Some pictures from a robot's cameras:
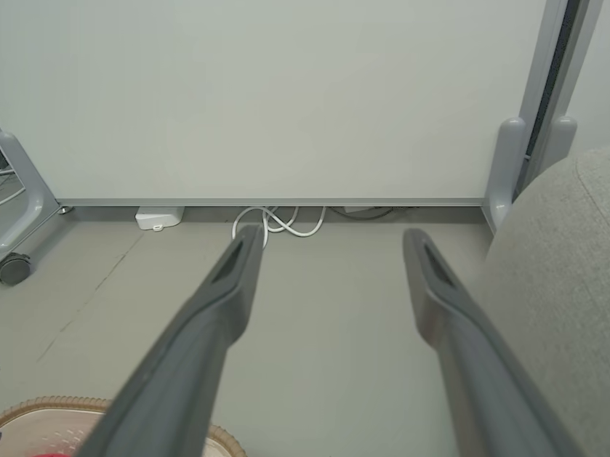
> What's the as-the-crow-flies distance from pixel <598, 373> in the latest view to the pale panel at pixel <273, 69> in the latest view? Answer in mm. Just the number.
550
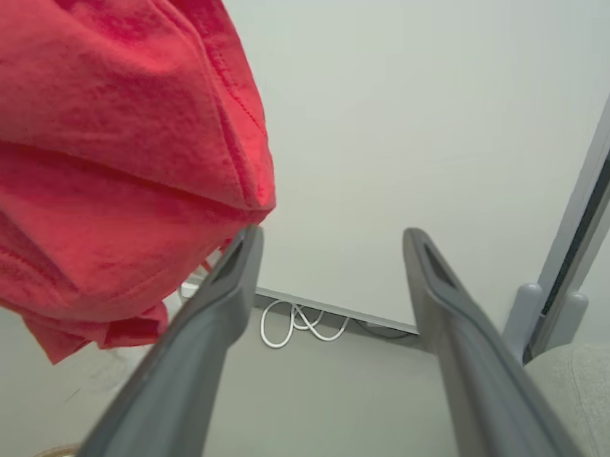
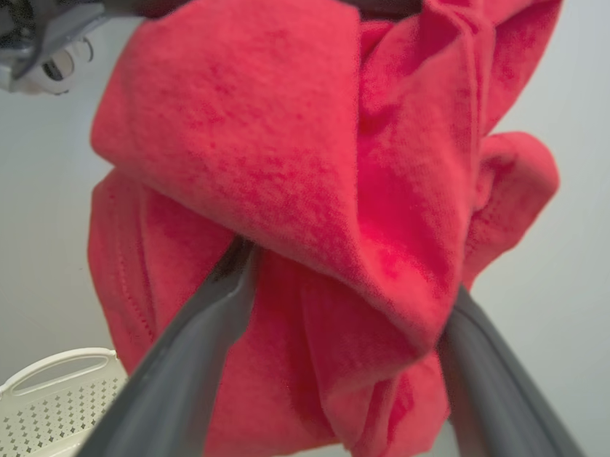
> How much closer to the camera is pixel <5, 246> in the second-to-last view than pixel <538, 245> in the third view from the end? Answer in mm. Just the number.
145
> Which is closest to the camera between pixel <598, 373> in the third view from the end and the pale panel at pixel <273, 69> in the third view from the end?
pixel <598, 373> in the third view from the end
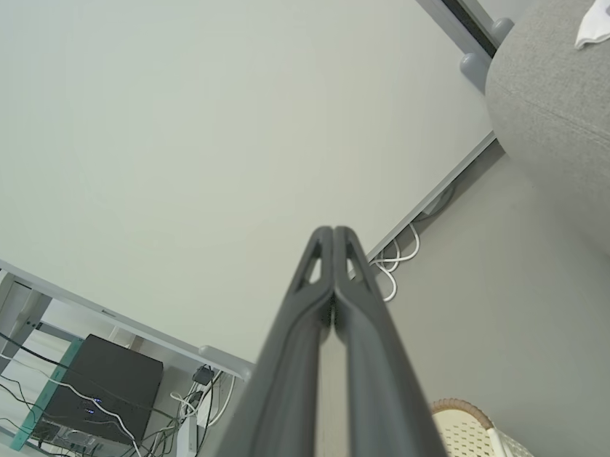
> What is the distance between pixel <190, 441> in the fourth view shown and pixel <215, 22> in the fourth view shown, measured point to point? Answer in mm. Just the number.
1350
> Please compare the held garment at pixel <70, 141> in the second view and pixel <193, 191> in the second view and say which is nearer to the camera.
held garment at pixel <70, 141> in the second view
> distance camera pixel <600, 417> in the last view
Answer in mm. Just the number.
396
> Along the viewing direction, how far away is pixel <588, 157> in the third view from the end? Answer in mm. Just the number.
510
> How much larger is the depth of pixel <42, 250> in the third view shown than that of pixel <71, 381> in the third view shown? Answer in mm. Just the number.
228
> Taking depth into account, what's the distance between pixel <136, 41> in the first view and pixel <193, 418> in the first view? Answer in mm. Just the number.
653
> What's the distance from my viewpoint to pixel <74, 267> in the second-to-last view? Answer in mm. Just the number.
699
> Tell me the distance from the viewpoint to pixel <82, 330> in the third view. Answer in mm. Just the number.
615
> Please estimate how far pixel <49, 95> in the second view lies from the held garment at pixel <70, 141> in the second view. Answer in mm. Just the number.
14
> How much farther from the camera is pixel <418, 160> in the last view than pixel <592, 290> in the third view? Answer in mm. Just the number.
269
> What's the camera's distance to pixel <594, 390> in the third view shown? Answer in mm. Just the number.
497
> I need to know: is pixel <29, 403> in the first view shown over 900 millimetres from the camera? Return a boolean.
False
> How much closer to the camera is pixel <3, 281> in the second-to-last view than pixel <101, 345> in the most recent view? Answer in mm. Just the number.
1498
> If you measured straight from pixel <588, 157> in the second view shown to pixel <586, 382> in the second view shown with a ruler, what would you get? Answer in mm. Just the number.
372
